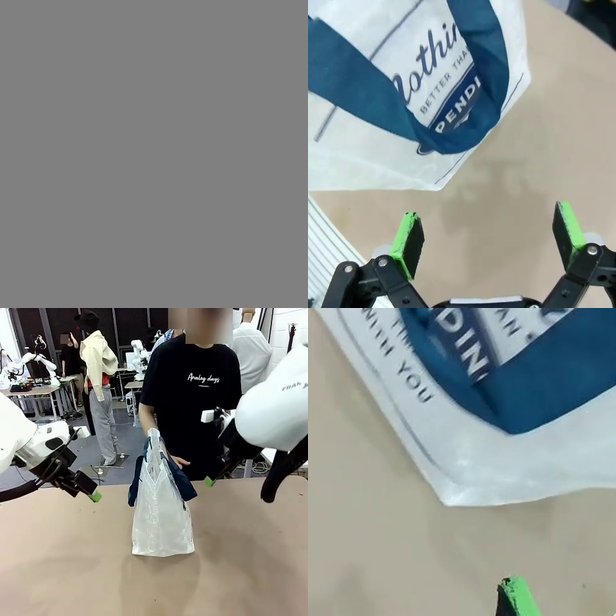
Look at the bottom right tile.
Please give distance of pixel (496, 488) from pixel (580, 588). Use metres. Just the number.
=> 0.165
Compare the depth of pixel (330, 581) and pixel (580, 588). Which is farther?
=> pixel (580, 588)
Find the real distance, not the image one, between pixel (587, 610) and pixel (400, 512). Use metres. Just the number.
=> 0.209
How far from pixel (526, 535) is pixel (449, 486) in metres? Just the number.
=> 0.093
